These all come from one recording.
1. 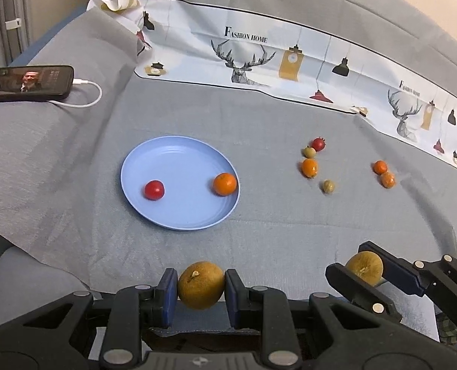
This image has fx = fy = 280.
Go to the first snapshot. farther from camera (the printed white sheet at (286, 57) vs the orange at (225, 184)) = printed white sheet
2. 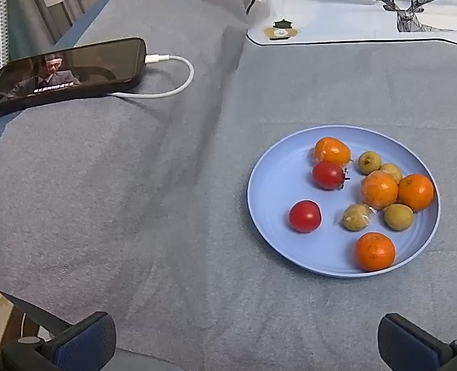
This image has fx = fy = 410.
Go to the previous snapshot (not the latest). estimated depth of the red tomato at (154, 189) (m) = 0.414
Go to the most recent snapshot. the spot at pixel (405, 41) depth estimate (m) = 0.587
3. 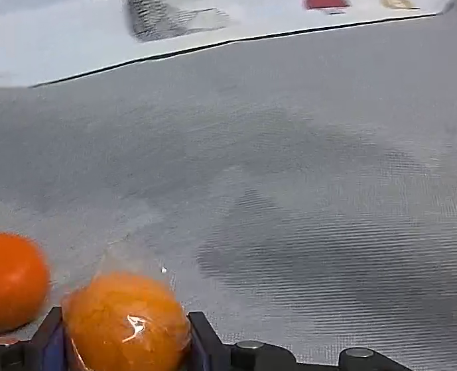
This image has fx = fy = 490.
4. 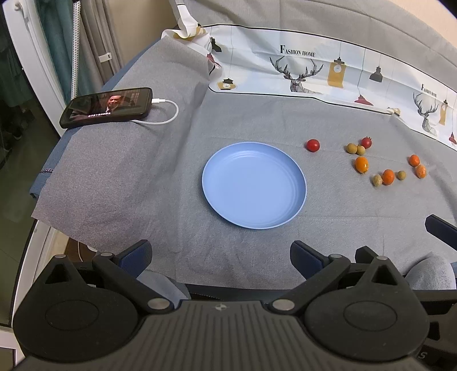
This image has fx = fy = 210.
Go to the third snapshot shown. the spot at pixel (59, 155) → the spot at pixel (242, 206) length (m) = 0.095
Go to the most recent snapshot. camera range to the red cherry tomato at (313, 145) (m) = 0.448
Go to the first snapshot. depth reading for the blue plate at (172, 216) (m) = 0.417
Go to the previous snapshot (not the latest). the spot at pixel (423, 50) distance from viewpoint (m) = 0.474
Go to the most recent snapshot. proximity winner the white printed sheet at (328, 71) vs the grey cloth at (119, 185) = grey cloth
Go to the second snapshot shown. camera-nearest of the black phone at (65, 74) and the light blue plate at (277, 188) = black phone
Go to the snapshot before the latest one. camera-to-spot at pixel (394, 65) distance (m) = 0.420
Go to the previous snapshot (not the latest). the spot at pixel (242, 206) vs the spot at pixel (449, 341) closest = spot at pixel (449, 341)
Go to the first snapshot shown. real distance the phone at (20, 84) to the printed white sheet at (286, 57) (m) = 0.691
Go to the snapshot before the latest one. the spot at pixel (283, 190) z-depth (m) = 0.203
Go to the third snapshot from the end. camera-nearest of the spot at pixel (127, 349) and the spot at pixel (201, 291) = spot at pixel (127, 349)
